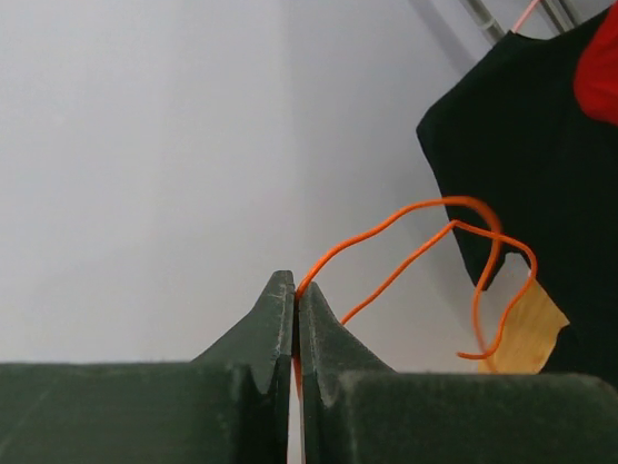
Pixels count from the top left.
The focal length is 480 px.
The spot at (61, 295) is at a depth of 0.491 m.
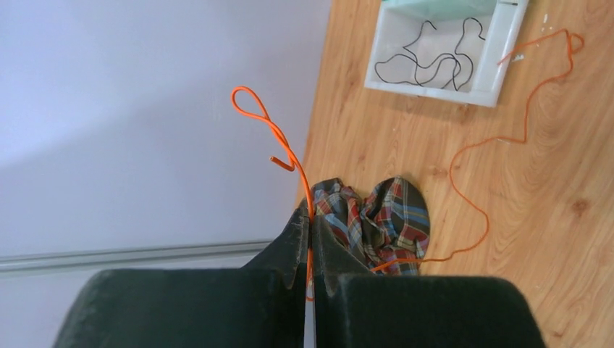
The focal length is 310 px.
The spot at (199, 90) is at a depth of 0.659 m.
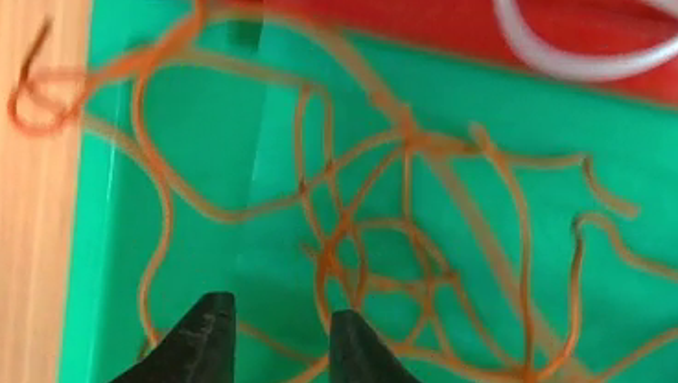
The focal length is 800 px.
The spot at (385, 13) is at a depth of 0.141 m.
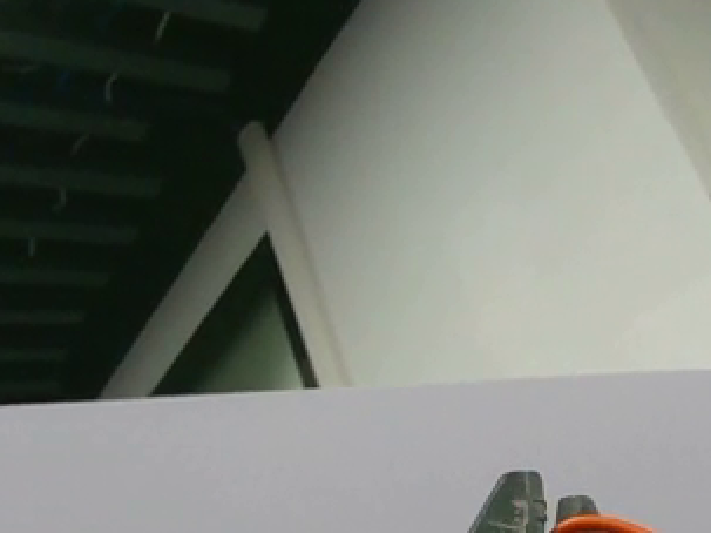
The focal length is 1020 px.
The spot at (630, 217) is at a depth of 1.175 m.
